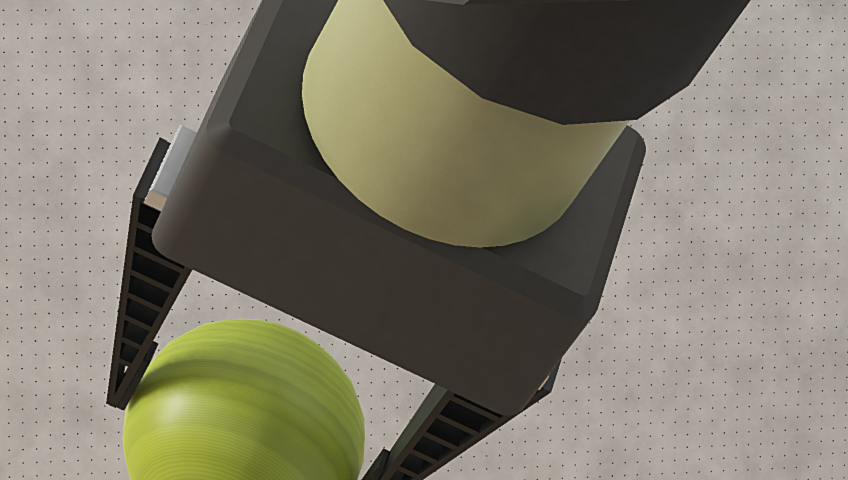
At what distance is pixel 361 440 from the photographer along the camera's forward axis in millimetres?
701

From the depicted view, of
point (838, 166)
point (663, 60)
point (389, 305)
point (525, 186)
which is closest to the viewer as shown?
point (663, 60)

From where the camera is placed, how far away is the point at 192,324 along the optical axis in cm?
275.4

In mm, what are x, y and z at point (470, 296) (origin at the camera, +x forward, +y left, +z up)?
(590, -10, -12)

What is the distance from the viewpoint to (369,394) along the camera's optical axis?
280.5cm

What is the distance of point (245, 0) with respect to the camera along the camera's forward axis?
272.3 centimetres

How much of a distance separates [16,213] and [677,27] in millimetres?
2224

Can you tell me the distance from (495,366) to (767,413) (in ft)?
7.65

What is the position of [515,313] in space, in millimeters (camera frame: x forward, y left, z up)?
(590, -19, -15)

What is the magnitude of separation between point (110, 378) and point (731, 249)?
2219mm

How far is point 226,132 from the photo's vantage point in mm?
577

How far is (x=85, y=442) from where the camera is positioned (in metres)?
2.75

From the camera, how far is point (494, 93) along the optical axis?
0.53 metres

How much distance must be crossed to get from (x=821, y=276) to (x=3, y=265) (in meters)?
0.83

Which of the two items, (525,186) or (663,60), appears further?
(525,186)

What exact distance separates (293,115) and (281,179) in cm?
1.5

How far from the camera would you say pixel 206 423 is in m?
0.68

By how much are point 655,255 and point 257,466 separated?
86.38 inches

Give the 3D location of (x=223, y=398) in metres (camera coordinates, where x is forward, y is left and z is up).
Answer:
(0.680, 0.048, -0.038)

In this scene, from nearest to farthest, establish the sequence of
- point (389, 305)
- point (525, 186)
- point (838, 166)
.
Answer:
point (525, 186), point (389, 305), point (838, 166)

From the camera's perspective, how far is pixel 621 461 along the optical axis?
287.7cm

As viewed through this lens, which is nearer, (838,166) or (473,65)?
(473,65)
